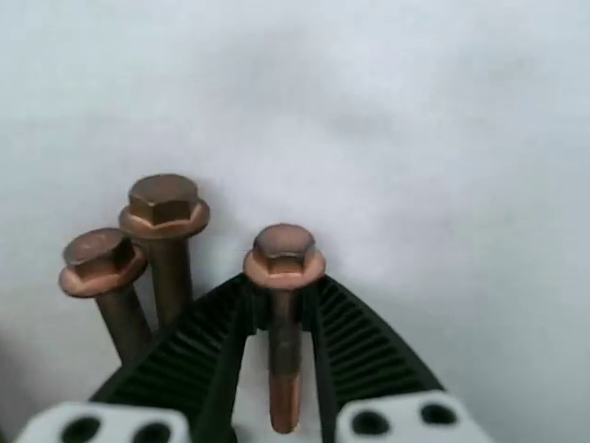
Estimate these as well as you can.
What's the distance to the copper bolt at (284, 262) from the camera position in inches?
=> 4.2 inches
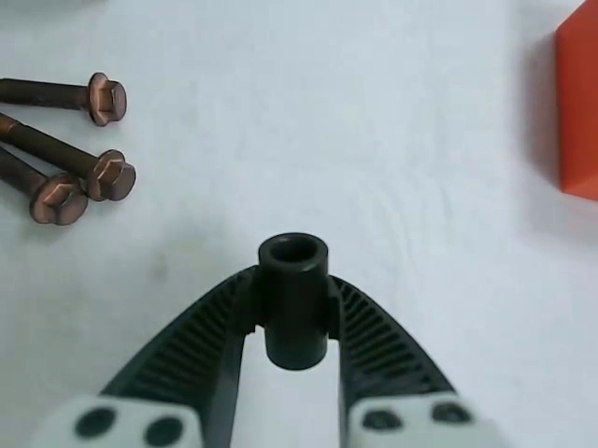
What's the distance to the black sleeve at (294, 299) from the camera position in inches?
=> 4.7 inches
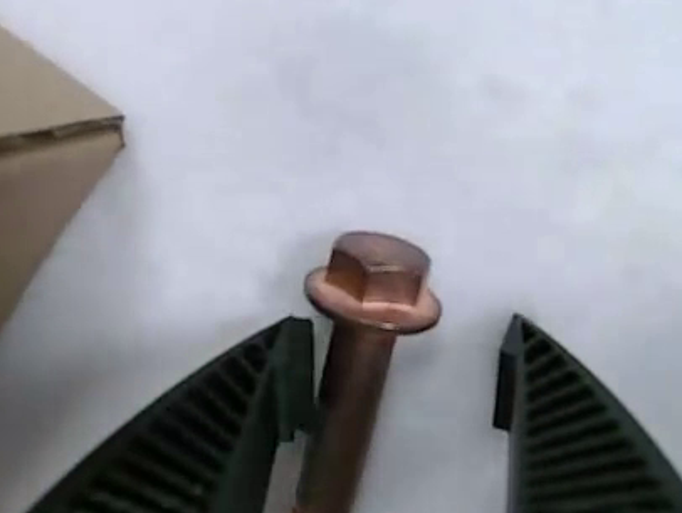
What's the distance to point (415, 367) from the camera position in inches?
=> 4.9 inches
